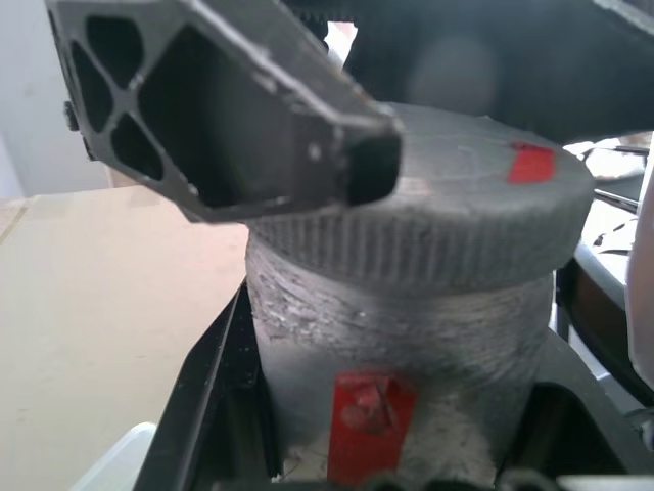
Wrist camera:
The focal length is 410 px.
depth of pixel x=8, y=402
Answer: 278 millimetres
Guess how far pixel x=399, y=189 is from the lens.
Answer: 52 millimetres
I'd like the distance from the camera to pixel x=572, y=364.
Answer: 63 millimetres
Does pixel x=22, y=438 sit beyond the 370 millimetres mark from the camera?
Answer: no
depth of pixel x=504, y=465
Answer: 66 millimetres
